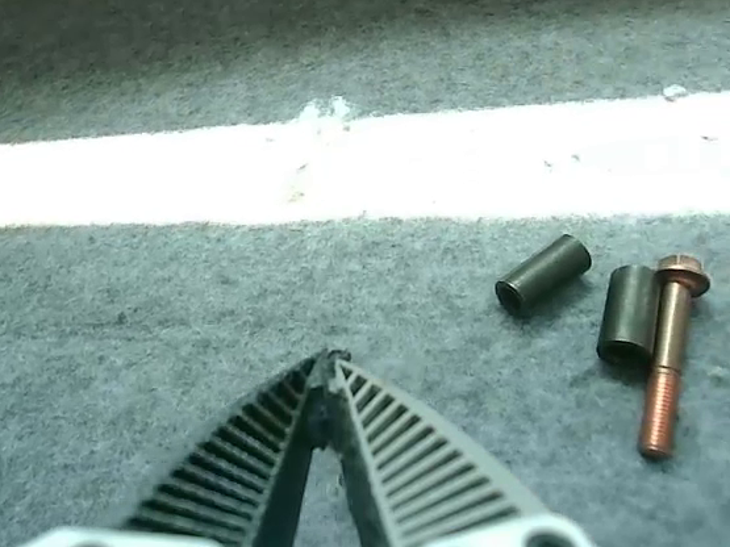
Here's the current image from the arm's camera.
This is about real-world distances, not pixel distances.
What distance separates the spot at column 219, row 301 from the spot at column 21, row 438?
9.0 cm
What distance separates the spot at column 624, row 59 from the spot at column 165, row 99?
25.4 cm
What distance separates the spot at column 107, row 420 from the spot at column 545, row 531?
19.8 cm
Seen from the camera, which is farther off, the spot at column 219, row 301 or the spot at column 624, row 59?
the spot at column 624, row 59
How much more distant than the spot at column 73, row 393 is the spot at column 165, row 99?
10.8 cm
Looking at this photo, what's the depth of the spot at column 21, row 438?
22.8 cm
